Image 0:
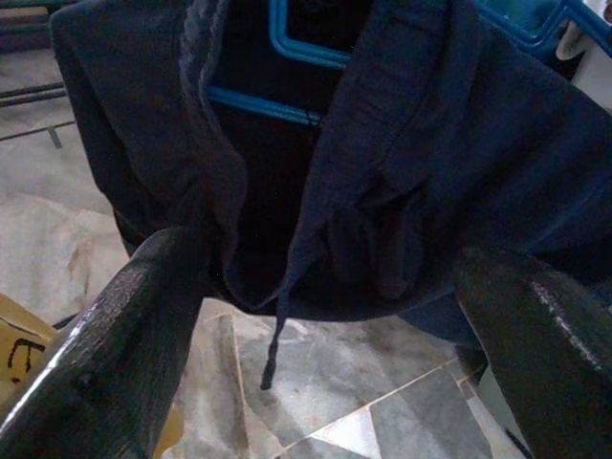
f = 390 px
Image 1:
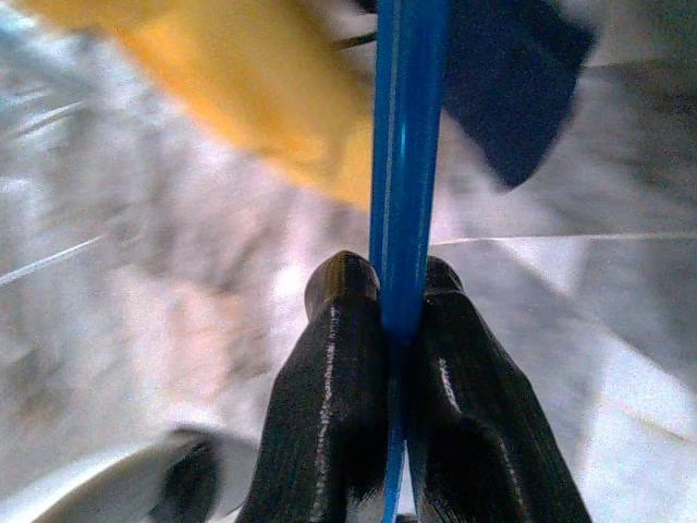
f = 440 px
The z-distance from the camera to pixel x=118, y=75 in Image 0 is 21.3 cm.
